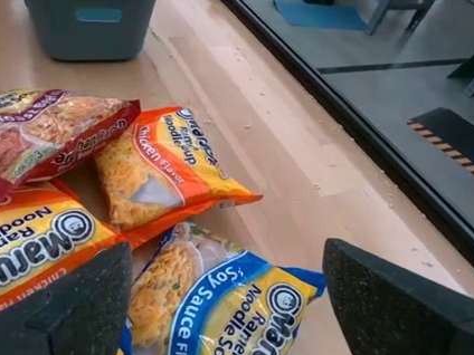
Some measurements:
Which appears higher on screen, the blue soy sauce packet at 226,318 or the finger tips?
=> the finger tips
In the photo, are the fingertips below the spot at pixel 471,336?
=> no
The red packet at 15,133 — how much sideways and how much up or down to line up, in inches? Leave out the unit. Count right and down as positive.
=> [-4.8, -0.6]
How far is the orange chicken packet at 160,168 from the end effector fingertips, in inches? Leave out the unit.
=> 6.4
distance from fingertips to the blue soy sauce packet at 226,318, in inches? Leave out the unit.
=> 4.2
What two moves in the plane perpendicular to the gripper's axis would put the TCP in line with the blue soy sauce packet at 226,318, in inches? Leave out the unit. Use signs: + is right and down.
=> [0.3, 3.1]
